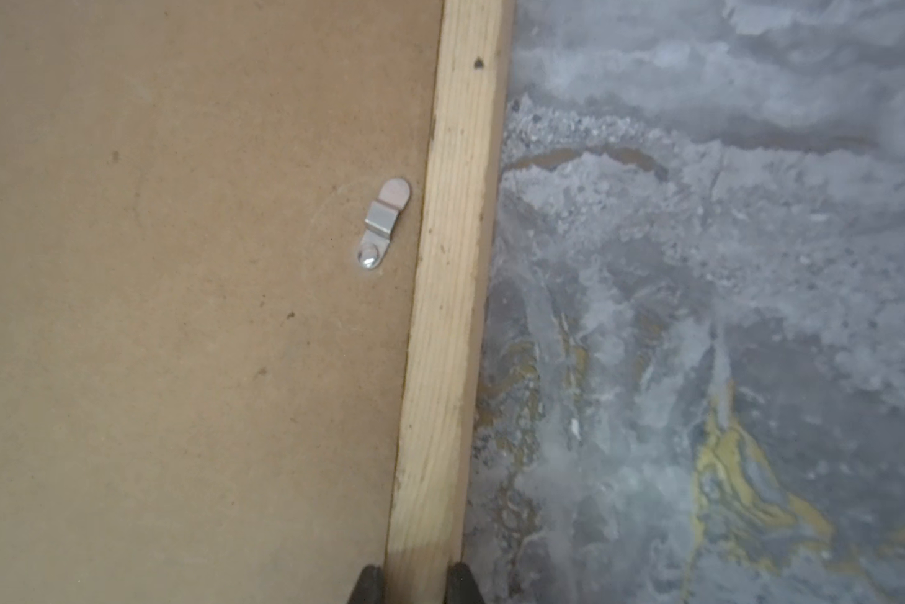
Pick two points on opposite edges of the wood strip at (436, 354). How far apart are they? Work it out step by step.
True size ≈ 1.5 cm
Edges: (408, 352), (477, 359)
Size in pixels = √((477 − 408)² + (359 − 352)²) = 69 px
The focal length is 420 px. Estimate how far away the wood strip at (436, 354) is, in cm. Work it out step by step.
Distance = focal length × true size / size in pixels = 420 × 1.5 / 69 = 9.1 cm
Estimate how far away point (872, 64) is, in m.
0.09
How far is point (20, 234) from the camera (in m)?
0.13
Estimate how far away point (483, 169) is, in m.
0.09
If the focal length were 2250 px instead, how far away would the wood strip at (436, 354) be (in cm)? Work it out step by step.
Distance = focal length × true size / size in pixels = 2250 × 1.5 / 69 = 48.9 cm
